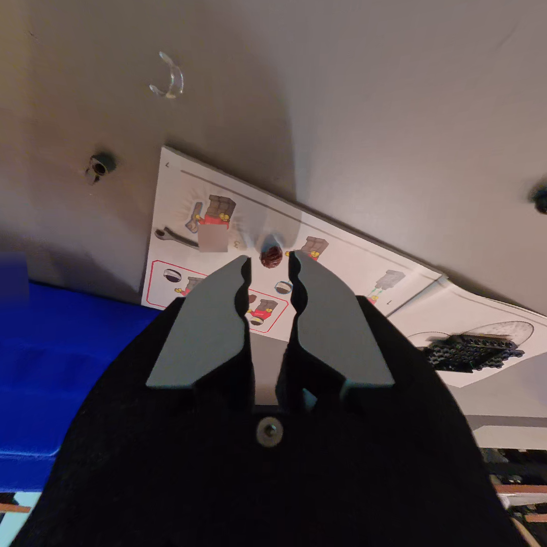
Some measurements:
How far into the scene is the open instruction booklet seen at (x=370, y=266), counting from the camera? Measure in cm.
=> 15.7 cm
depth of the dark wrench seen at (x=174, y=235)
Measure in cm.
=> 14.4 cm
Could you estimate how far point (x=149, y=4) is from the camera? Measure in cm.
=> 8.2 cm
